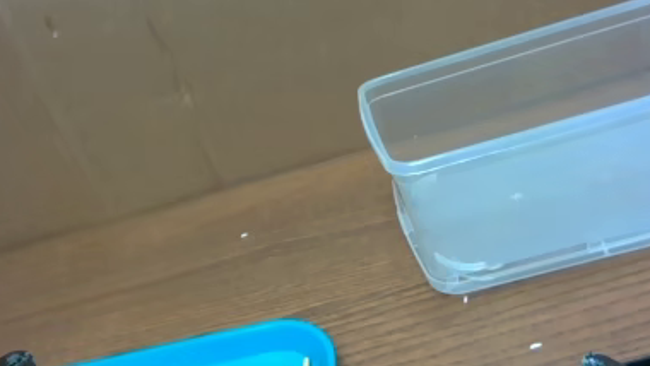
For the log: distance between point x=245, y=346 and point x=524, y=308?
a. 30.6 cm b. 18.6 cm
b.
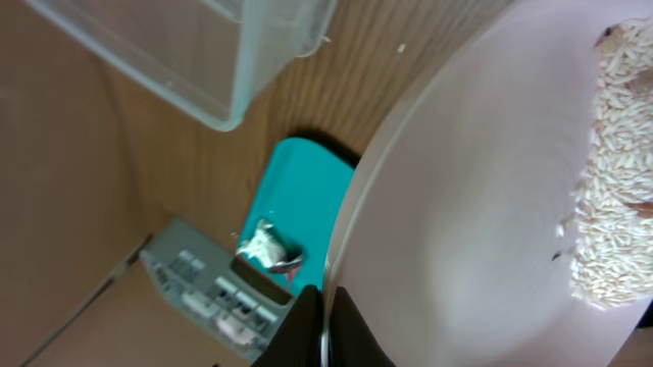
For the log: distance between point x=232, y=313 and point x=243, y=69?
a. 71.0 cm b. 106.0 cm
a.
